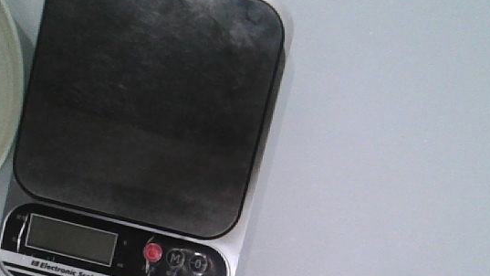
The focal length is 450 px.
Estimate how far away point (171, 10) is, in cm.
25.8
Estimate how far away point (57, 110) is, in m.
0.26
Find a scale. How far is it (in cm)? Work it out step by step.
Location: (153, 86)
Opposite edges: (21, 117), (258, 166)
Size in pixels = √((258 − 21)² + (166 − 117)²) = 242 px
Real size ≈ 14.0 cm
Distance = focal length × real size / size in pixels = 450 × 14.0 / 242 = 26.0 cm
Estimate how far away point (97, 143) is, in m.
0.26
